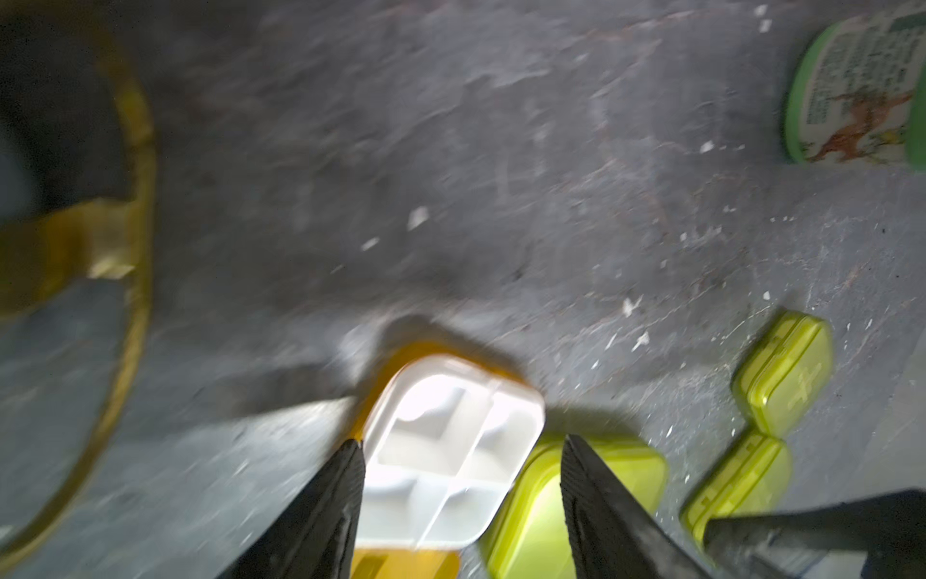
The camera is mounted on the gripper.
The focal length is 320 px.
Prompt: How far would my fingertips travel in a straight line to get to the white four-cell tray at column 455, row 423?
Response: Approx. 1.7 centimeters.

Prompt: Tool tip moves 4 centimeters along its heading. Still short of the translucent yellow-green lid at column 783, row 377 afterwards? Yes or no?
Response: Yes.

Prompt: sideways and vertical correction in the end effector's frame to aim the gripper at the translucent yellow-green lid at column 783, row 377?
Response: Right by 19.8 centimeters; down by 5.3 centimeters.

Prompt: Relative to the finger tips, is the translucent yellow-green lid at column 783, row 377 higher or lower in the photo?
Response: Higher.

